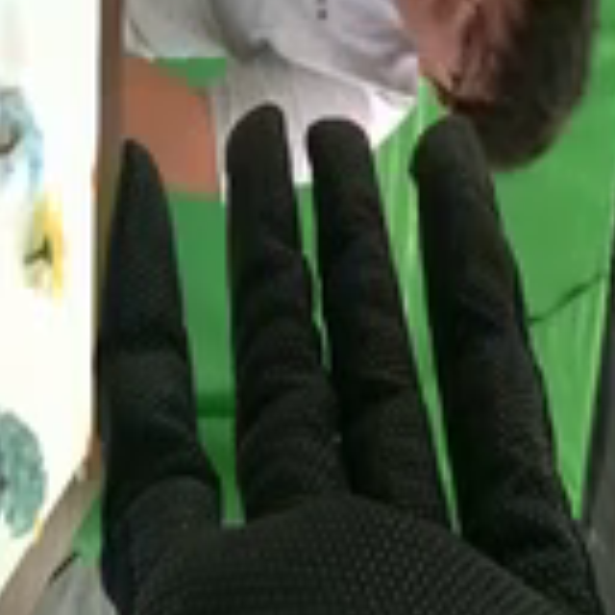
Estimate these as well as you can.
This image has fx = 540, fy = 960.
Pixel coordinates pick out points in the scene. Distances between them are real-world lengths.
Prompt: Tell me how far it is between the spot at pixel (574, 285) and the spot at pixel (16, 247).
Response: 136.2 centimetres

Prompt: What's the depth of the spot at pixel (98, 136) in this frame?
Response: 47.4 centimetres

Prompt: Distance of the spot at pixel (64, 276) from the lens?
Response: 39.9 centimetres

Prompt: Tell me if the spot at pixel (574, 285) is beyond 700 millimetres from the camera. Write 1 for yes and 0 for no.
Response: 1

